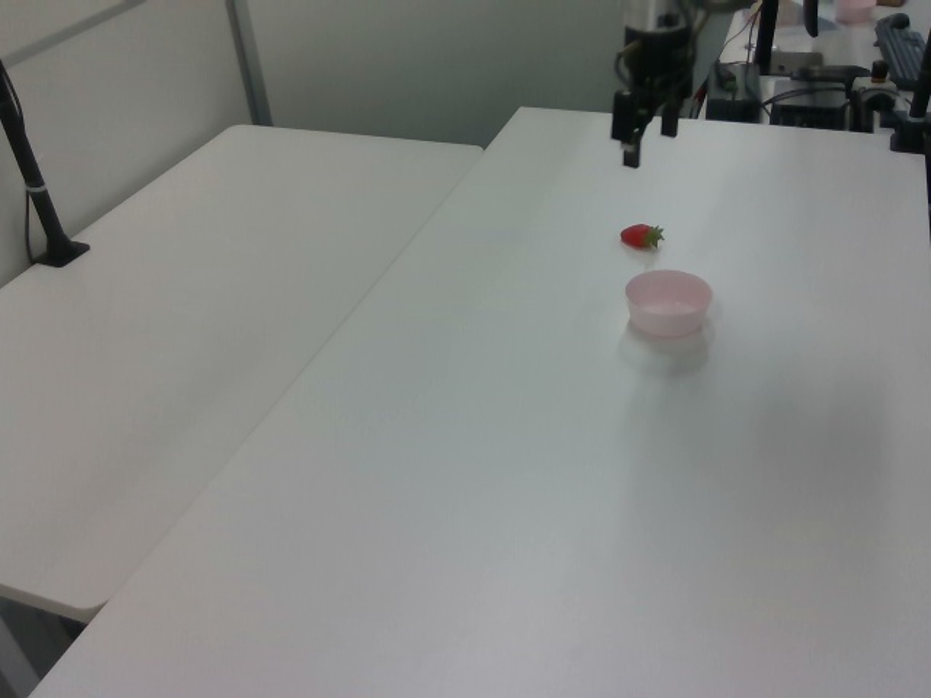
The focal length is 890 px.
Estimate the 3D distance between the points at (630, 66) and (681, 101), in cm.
11.1
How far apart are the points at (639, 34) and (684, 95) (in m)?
0.145
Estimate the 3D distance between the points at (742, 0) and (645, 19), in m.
0.147
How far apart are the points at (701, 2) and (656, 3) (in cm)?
9.9
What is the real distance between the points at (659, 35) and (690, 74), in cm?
12.0
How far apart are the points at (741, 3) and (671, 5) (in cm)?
12.1
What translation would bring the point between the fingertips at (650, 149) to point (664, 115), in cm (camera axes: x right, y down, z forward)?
1.9, -4.6, 1.2
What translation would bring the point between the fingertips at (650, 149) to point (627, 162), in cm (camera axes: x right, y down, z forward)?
-3.6, 2.4, -3.6
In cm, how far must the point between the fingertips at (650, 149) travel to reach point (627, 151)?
6.1
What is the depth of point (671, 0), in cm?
95.9
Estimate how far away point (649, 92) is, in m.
1.041
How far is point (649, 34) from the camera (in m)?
1.021
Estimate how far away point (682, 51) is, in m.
1.013
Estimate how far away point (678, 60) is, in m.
1.015
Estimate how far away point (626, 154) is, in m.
1.084
